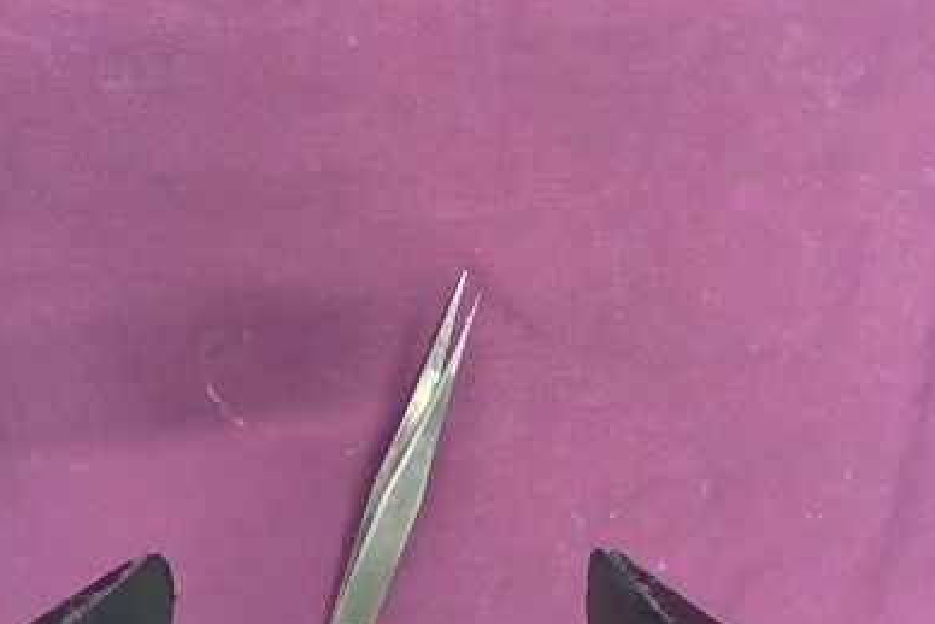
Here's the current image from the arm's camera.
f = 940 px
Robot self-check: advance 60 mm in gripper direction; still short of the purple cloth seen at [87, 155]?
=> yes
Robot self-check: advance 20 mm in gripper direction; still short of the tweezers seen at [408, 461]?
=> yes
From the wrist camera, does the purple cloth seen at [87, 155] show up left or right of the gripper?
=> left
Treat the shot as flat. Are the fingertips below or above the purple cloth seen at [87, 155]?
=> below
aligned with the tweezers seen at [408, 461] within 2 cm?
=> no
